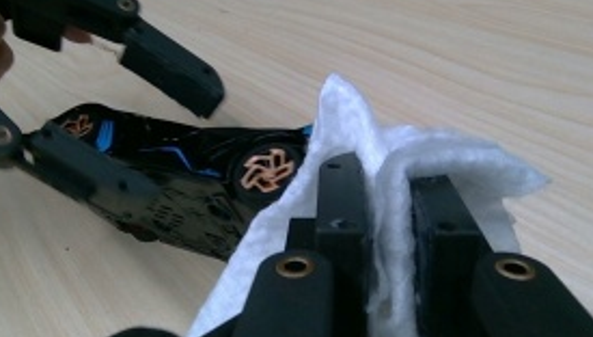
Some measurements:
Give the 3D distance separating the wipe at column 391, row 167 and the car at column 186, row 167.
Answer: About 77 mm apart.
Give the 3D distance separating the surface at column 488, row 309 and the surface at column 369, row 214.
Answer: About 30 mm apart.
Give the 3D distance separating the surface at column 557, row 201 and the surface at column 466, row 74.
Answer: About 92 mm apart.
